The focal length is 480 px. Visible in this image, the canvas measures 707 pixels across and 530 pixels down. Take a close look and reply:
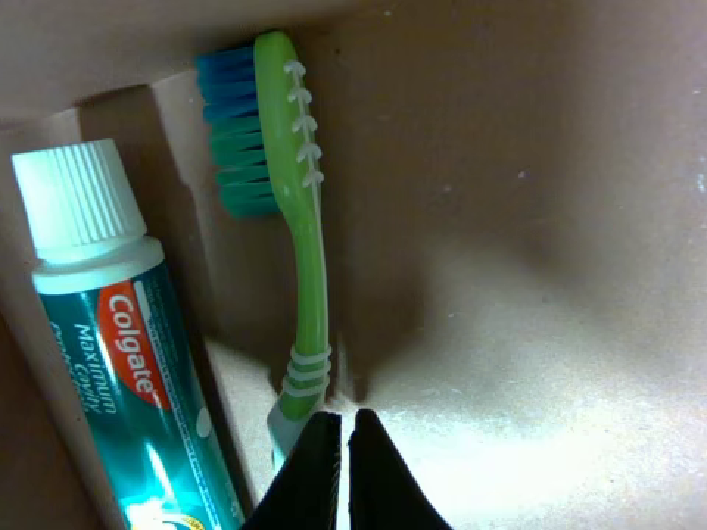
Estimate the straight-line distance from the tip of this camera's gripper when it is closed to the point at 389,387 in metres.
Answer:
0.016

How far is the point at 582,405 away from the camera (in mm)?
100

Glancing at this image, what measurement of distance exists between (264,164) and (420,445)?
0.068 metres

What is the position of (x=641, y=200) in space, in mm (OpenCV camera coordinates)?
(52, -12, 89)

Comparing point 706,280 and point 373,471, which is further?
point 706,280

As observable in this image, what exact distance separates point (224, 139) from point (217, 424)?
0.201 feet

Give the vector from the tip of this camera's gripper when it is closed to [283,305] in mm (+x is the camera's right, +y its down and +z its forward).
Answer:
(-9, -26, 0)

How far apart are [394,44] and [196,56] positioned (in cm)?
3.3

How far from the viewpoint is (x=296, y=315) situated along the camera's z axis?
0.088m

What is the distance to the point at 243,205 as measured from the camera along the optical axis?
8.2 cm

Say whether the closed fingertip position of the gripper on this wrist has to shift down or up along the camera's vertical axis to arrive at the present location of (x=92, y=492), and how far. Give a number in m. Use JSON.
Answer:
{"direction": "down", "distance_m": 0.020}

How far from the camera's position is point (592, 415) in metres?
0.101

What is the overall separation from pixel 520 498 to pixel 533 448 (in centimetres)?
1.3

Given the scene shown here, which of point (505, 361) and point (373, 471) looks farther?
point (505, 361)

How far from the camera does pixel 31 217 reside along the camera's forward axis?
0.074m

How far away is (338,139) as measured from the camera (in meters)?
0.087

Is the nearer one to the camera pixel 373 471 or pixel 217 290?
pixel 373 471

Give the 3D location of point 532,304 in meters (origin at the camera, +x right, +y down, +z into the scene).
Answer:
(0.035, 0.008, 0.094)

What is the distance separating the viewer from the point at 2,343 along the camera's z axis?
9.6 cm

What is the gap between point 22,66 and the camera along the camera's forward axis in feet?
0.229

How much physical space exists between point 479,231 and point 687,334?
46 millimetres

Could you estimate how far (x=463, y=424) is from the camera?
10.2 centimetres

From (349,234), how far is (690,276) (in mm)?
65

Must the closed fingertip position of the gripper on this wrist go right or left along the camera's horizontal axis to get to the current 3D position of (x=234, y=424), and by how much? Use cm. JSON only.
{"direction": "left", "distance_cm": 2.1}

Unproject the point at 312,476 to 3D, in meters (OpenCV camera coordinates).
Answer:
(-0.006, 0.030, 0.067)
